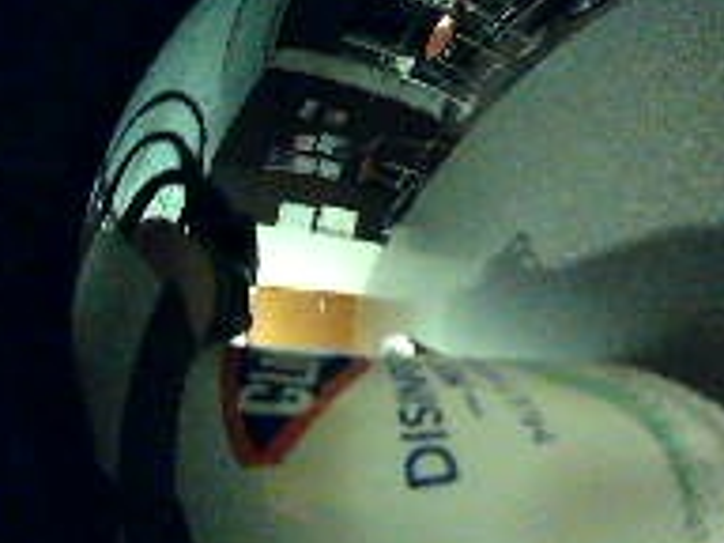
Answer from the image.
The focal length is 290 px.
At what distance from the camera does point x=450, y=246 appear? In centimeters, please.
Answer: 27.8
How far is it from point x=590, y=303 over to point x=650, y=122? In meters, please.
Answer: 0.104
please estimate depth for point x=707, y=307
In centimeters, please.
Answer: 4.8
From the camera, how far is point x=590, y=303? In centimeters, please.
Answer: 10.6
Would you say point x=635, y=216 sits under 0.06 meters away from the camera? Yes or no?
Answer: No
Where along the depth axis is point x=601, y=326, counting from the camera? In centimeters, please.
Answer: 9.6
